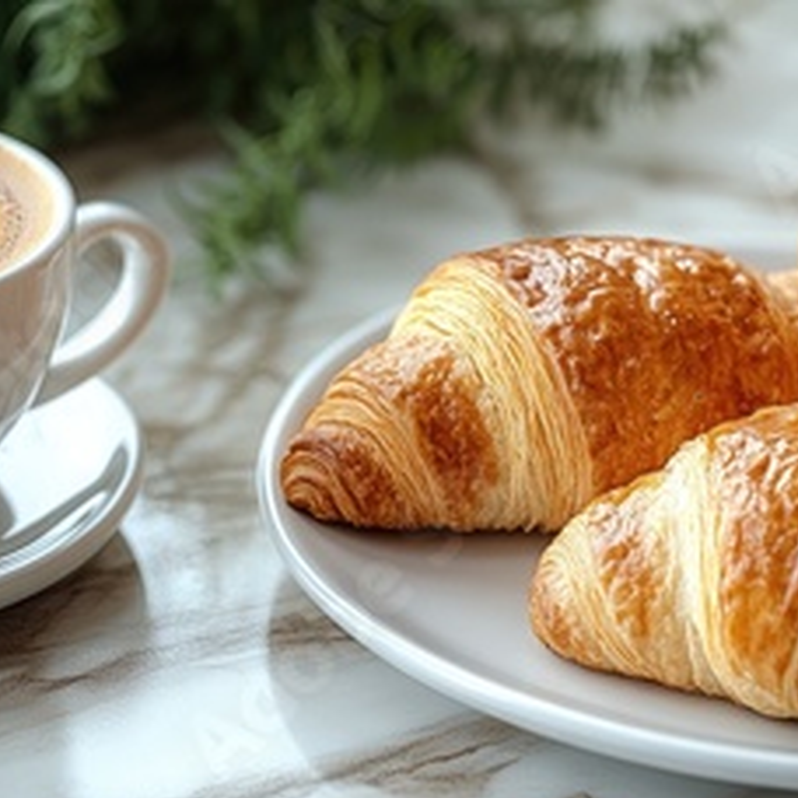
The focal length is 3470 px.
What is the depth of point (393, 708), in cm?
65.6
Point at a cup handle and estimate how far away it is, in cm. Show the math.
Position in the image: (124, 299)
Opposite edges: (50, 400), (138, 215)
Apparent size = sqrt((138 - 50)^2 + (400 - 215)^2) = 205 px
Physical size: about 4.3 cm
Depth = focal length * physical size / apparent size = 3470 * 4.3 / 205 = 72.8 cm
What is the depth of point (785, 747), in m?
0.615
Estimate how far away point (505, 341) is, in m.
0.681
